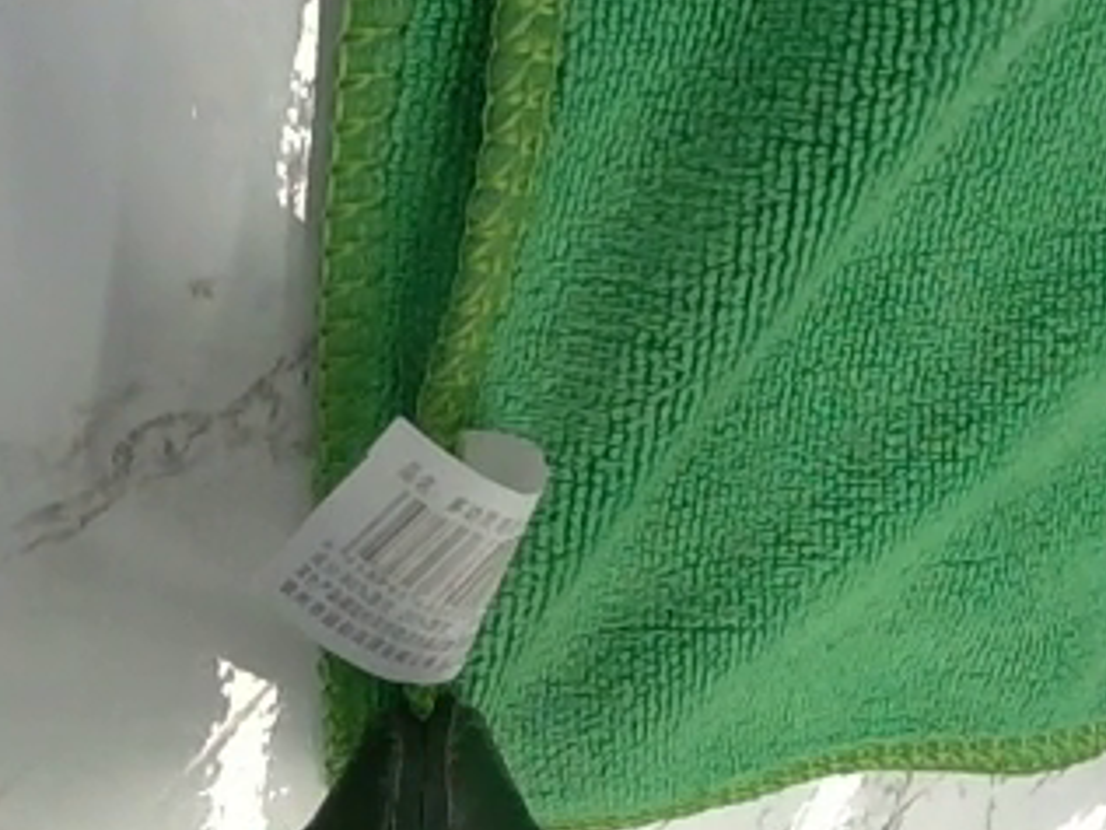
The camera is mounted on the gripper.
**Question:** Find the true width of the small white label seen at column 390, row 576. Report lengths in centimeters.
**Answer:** 2 cm

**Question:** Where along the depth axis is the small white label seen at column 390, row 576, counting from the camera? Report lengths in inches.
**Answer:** 5 in

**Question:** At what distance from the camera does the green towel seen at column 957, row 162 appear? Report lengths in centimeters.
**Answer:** 14 cm

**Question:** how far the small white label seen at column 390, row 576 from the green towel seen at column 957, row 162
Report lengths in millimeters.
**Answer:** 71 mm

